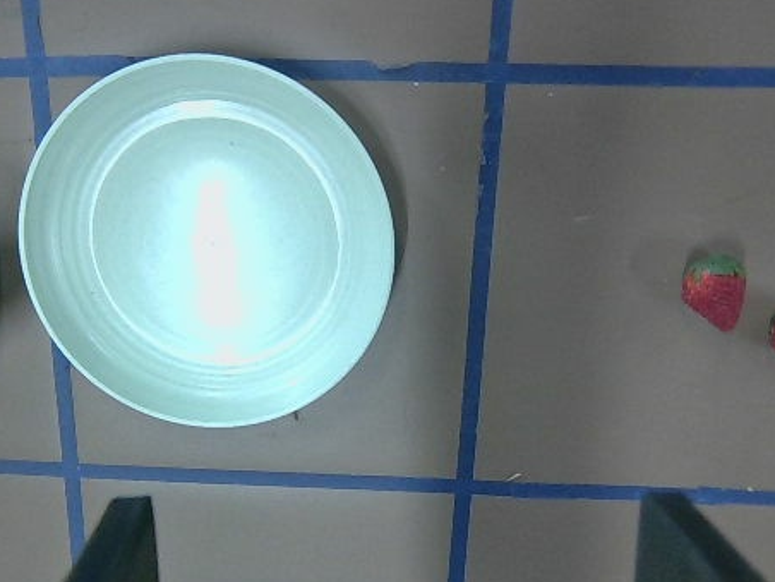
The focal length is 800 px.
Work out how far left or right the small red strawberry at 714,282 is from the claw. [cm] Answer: right: 17.5
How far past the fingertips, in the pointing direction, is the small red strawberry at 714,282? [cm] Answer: 26.1
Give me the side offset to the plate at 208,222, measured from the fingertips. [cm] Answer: left: 8.8
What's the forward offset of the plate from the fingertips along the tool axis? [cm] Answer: 28.5
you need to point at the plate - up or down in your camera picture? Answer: up
